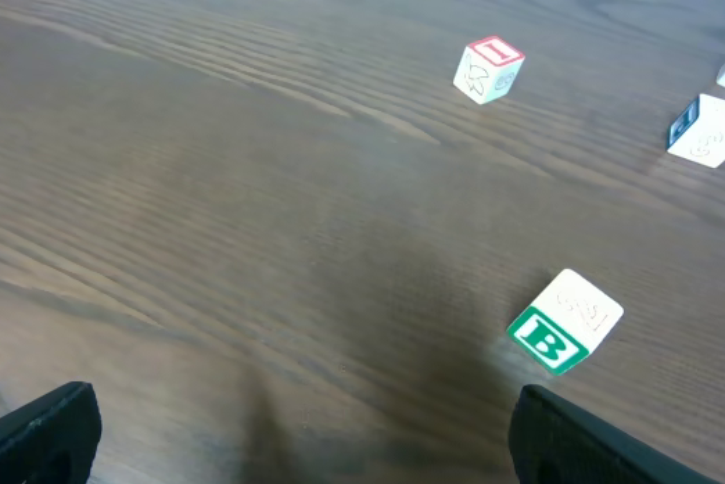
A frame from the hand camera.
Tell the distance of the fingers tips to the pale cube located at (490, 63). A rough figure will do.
about 29 cm
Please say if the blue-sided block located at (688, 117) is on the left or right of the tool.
right
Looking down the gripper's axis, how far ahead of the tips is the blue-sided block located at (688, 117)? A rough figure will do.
about 23 cm
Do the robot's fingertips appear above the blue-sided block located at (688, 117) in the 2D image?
no
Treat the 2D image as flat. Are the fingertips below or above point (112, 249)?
below
